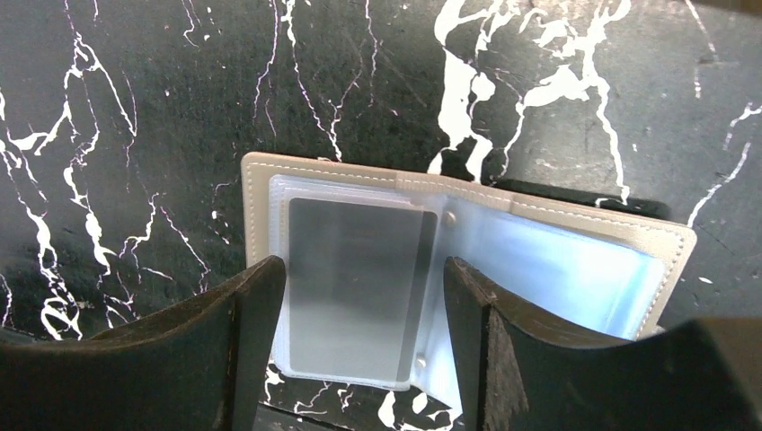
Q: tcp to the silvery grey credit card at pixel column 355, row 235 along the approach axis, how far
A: 14 millimeters.
